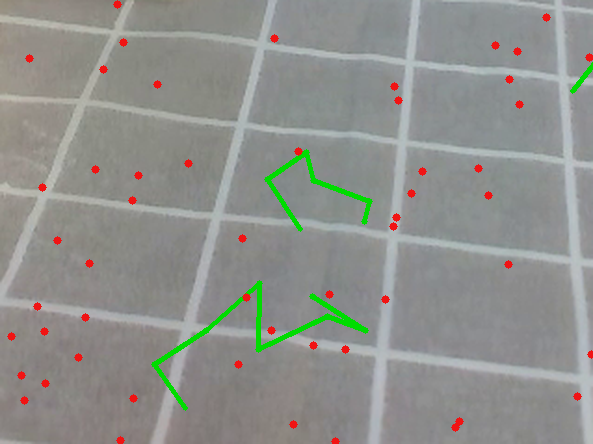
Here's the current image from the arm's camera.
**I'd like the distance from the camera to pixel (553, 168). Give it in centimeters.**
33.1 cm

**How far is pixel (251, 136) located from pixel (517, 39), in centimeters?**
10.2 cm

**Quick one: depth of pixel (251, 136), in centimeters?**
34.1 cm

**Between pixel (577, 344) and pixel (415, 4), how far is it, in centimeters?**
15.5 cm

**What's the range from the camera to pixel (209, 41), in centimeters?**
37.5 cm

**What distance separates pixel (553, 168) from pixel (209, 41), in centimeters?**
12.2 cm

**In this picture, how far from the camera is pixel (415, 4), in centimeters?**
39.3 cm

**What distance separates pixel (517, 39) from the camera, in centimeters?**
37.7 cm

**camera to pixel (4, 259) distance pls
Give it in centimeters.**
30.5 cm

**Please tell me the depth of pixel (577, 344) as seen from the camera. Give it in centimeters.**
28.4 cm

